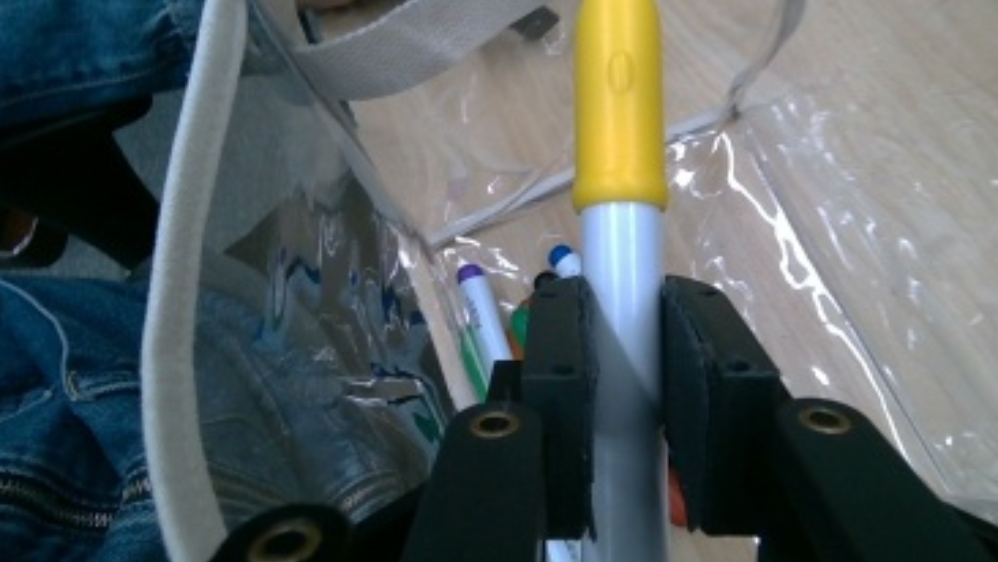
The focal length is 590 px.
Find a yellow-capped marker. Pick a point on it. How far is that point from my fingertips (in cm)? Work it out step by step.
Where the fingertips would meet: pixel (618, 318), depth ≈ 11.2 cm
Yellow-capped marker: pixel (617, 23), depth ≈ 12.1 cm
Forward = object depth - fingertip depth = 12.1 - 11.2 = 0.9 cm
Right of the fingertips ≈ 0.1 cm
Down from the fingertips ≈ -6.0 cm
Straight-line distance = √(forward² + right² + down²) = √(0.9² + 0.1² + (-6.0)²) = 6.1 cm
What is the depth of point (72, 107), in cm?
36.1
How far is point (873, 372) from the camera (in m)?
0.299
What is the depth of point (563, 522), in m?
0.076
